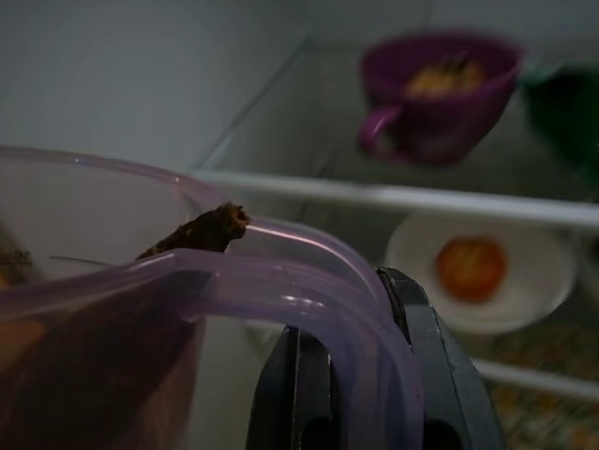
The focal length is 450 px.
### Does the orange fruit @ 473,267 fall at a range of less than 500 millimetres from the camera?
Yes

### In the actual world, the surface at 502,262 is how far from the purple mug @ 440,95 in millimeters?
196 millimetres

### Depth reading at the purple mug @ 440,95 in millimeters?
249 millimetres

### What's the depth to the surface at 425,351 in millimeters?
72 millimetres

### So how far away from us is the surface at 231,114 in this picture in millimeters?
383 millimetres

